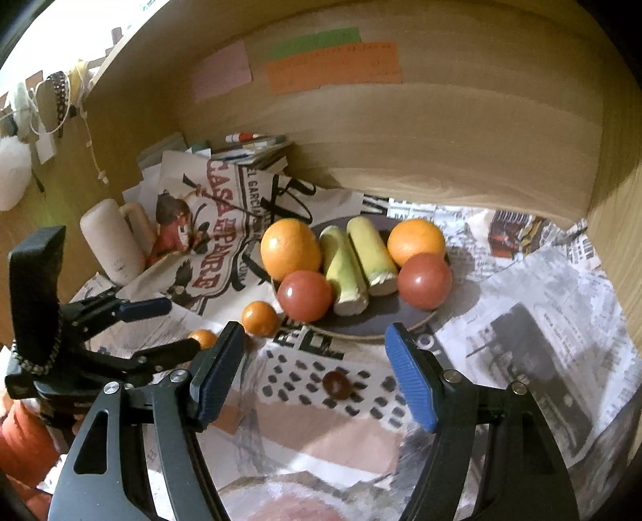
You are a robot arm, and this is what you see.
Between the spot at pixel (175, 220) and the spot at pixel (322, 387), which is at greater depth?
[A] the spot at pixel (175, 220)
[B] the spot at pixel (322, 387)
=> A
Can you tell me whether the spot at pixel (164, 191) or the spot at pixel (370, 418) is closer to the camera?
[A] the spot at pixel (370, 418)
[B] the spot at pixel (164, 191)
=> A
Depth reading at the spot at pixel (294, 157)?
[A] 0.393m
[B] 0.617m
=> A
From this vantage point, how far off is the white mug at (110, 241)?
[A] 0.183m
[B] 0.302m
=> B
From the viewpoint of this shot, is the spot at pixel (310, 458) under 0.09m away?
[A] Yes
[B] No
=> B
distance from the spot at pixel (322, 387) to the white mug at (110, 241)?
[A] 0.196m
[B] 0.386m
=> B
